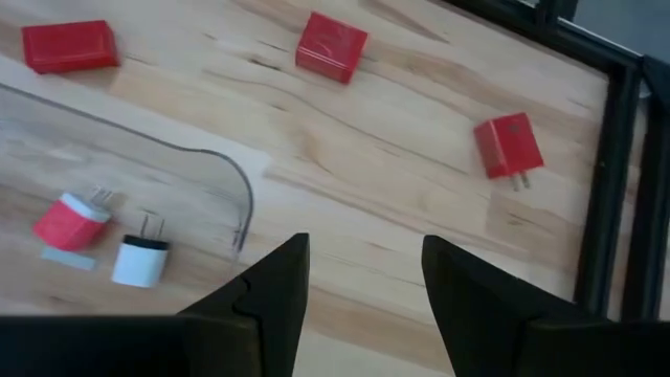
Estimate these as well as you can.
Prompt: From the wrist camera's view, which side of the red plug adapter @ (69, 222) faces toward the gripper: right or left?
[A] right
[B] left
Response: A

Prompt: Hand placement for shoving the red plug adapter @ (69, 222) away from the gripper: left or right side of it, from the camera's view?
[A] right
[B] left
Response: A

